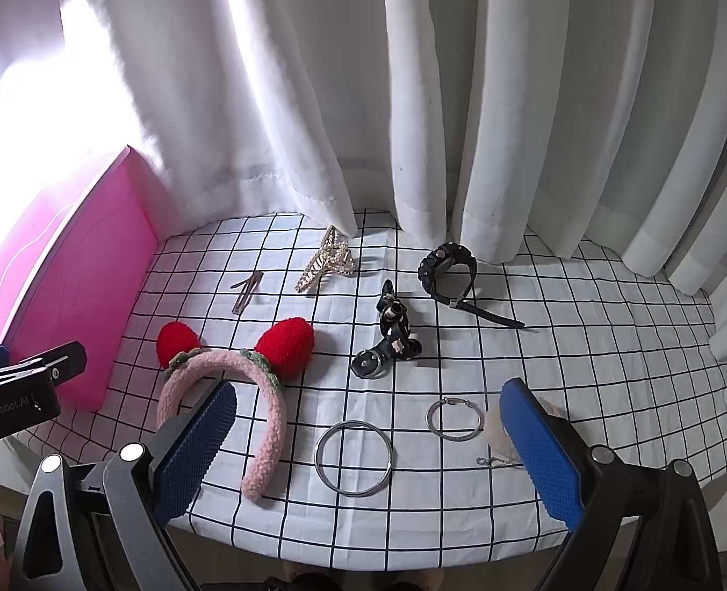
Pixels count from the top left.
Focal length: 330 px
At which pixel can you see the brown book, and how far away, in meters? I don't see any brown book in this image.
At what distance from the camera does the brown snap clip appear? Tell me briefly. Close to 0.405 meters.
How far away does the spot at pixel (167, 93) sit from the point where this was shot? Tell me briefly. Close to 0.305 meters.
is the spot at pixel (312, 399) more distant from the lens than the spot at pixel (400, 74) Yes
